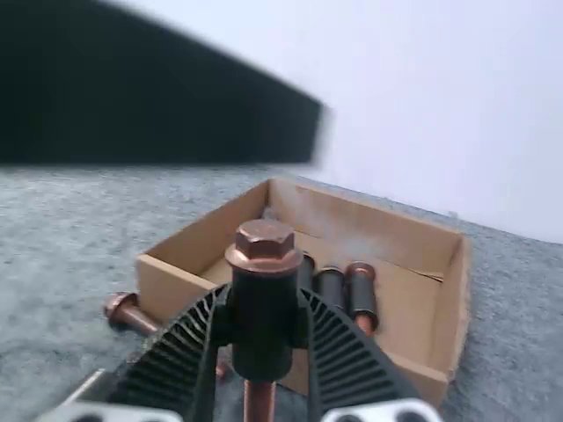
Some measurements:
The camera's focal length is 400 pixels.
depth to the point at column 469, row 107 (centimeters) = 39.2
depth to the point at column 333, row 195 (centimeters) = 31.7
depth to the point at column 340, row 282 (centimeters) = 25.2
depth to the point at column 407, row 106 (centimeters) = 41.4
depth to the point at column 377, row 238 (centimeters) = 30.9
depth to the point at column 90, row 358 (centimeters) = 19.0
